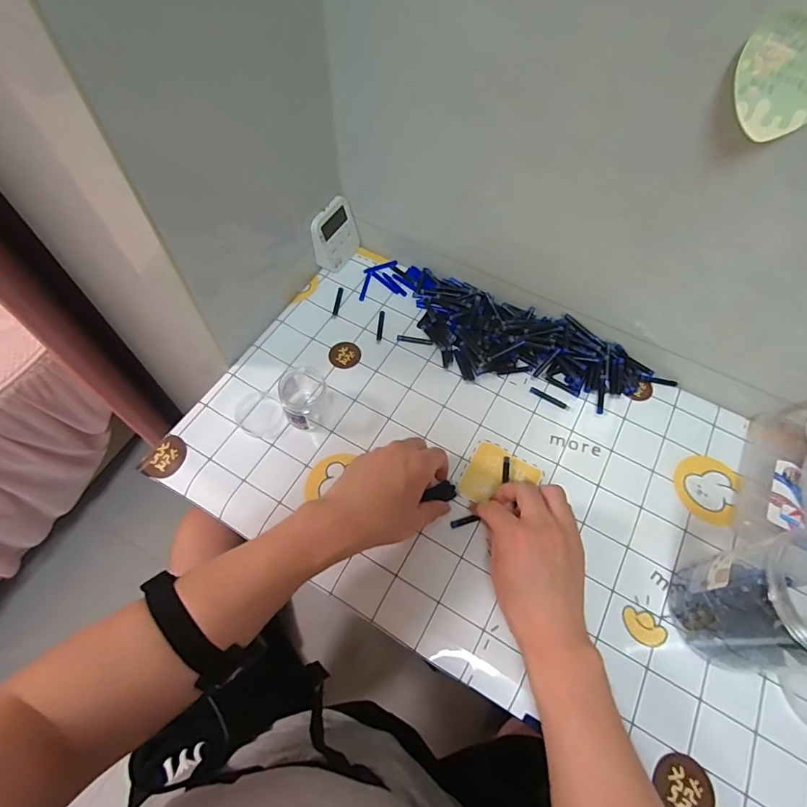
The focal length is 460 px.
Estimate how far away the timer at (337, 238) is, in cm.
62.8
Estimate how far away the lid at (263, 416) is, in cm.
53.7
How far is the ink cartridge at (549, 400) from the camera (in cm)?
55.7
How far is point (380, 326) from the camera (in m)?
0.599
